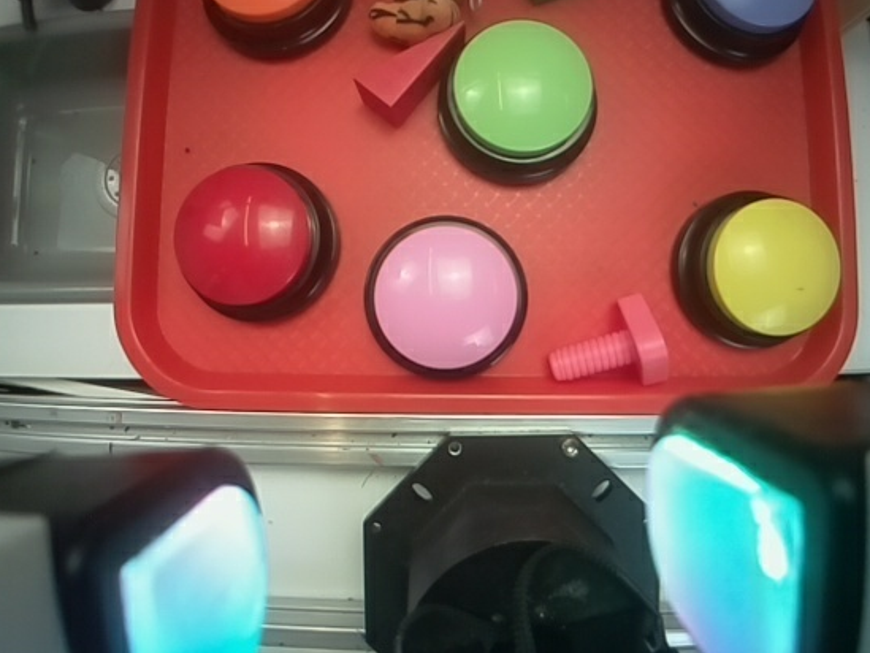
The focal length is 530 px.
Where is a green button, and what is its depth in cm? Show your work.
Position in the image: (523, 75)
Edges: (461, 118), (584, 56)
Size in pixels = √((584 − 461)² + (118 − 56)²) = 138 px
Physical size ≈ 6.9 cm
Distance from the camera = focal length × physical size ÷ size in pixels = 530 × 6.9 ÷ 138 = 26.5 cm
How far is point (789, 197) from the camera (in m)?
0.293
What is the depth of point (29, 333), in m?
0.279
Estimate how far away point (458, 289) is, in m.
0.253
